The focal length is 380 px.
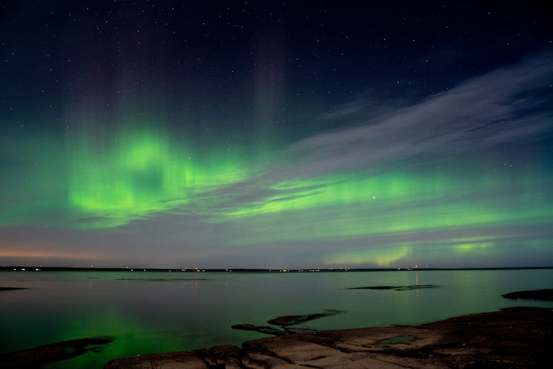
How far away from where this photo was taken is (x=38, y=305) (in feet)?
142

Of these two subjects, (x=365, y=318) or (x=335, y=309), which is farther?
(x=335, y=309)

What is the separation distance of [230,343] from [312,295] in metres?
39.2

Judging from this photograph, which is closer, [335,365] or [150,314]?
[335,365]

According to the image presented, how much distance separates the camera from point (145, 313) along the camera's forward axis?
35906 mm

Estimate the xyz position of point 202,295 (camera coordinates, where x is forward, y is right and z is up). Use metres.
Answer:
(60.53, -11.89, -17.68)

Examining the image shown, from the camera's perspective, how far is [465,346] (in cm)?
1362

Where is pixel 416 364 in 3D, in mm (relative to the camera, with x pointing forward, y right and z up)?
(11555, 4278, -5484)

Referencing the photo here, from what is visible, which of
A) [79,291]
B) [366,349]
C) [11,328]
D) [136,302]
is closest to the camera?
[366,349]

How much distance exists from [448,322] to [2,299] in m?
55.3

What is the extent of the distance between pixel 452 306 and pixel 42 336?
37.2 meters

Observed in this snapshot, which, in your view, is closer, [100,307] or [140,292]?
[100,307]

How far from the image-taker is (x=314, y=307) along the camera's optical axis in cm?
3969

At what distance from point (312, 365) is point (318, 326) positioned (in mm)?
14502

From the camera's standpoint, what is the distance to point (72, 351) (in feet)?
60.0

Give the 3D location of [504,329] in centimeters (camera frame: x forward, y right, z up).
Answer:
(1669, 1005, -639)

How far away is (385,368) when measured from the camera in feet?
36.7

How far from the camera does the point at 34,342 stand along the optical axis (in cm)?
2303

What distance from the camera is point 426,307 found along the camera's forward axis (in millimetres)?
38344

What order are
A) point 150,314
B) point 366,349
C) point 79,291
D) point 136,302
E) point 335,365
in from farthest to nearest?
point 79,291 → point 136,302 → point 150,314 → point 366,349 → point 335,365

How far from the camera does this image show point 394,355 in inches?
500

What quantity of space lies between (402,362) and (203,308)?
31.4 m

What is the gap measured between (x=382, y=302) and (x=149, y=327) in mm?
27058
